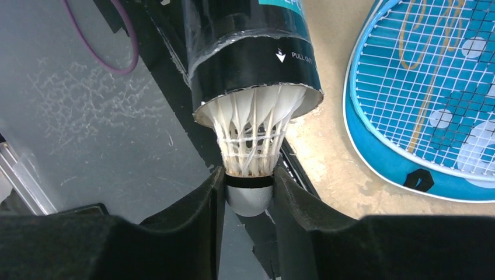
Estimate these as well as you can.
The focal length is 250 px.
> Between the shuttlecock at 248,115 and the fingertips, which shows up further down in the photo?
the fingertips
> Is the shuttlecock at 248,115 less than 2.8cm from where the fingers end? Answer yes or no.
no
